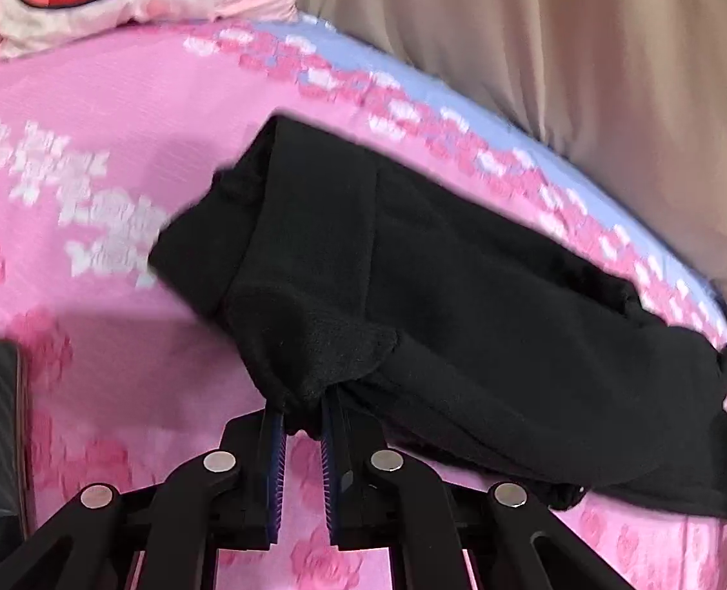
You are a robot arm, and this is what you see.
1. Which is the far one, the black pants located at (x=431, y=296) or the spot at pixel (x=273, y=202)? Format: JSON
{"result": "black pants located at (x=431, y=296)"}
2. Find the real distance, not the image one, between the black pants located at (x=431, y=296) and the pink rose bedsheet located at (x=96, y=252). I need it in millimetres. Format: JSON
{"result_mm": 173}
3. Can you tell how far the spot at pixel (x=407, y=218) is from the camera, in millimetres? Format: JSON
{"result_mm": 220}
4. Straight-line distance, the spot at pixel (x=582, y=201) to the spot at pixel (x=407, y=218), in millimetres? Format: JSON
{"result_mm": 383}
